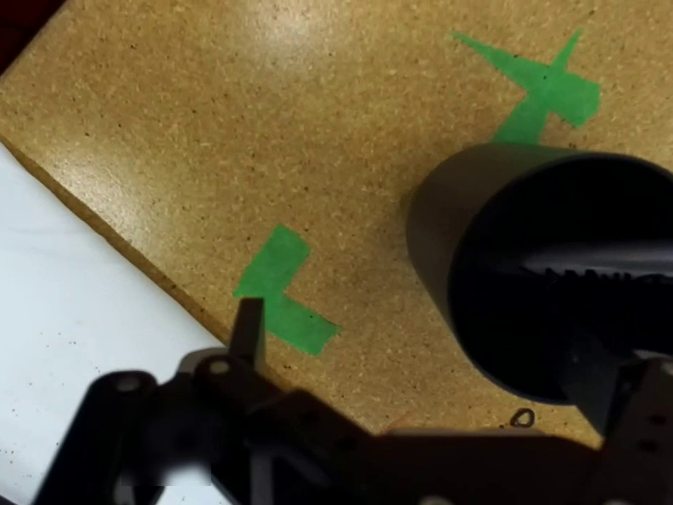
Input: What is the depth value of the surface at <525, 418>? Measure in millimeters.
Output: 312
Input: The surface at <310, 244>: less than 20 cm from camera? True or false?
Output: false
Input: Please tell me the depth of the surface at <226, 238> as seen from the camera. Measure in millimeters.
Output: 275
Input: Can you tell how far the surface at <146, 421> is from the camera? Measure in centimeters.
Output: 9.7
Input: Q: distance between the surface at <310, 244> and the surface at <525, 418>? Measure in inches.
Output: 6.6
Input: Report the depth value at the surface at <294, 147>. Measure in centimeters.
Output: 26.4
